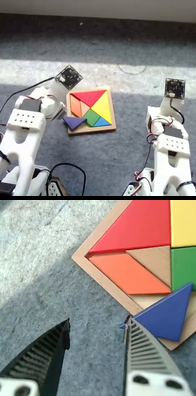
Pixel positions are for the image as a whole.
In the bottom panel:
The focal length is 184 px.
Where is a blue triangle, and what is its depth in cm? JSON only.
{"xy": [166, 315], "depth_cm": 14.5}
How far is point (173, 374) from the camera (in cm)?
7.6
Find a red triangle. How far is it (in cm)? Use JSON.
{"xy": [137, 224], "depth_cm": 15.5}
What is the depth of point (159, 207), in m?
0.15
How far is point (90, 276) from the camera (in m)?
0.17
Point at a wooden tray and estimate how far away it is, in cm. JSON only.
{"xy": [80, 256], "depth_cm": 17.0}
